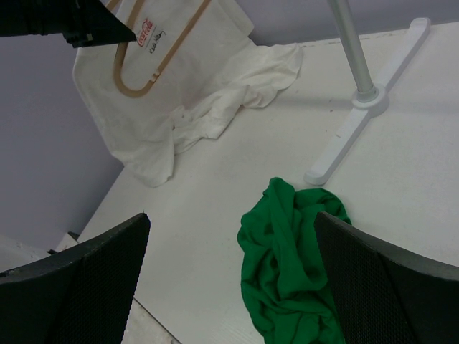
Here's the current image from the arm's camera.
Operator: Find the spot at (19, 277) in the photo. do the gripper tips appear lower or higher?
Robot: higher
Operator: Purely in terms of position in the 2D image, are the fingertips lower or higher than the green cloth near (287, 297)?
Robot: higher
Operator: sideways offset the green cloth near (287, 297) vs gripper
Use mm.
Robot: right 68
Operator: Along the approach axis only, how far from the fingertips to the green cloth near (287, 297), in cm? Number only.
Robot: 2.8
